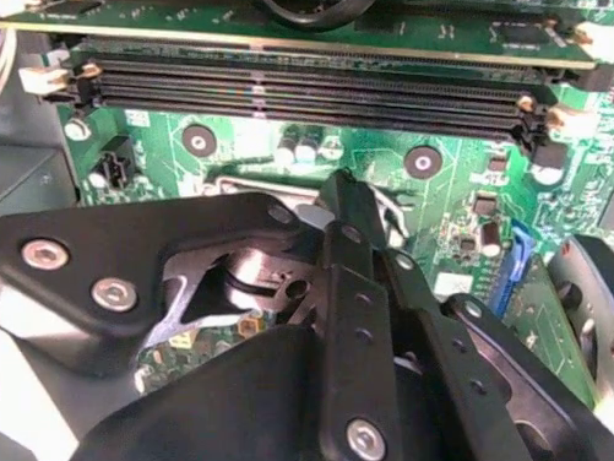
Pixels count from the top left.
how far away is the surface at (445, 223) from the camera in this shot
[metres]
About 0.172 m from the camera.
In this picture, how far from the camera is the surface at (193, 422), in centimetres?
Roughly 6.4 cm.
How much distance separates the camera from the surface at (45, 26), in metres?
Roughly 0.111 m from the viewpoint.
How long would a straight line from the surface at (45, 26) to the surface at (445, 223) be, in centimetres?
Estimated: 13.2 cm.
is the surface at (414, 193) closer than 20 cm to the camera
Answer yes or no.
yes
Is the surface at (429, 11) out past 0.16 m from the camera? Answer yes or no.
no
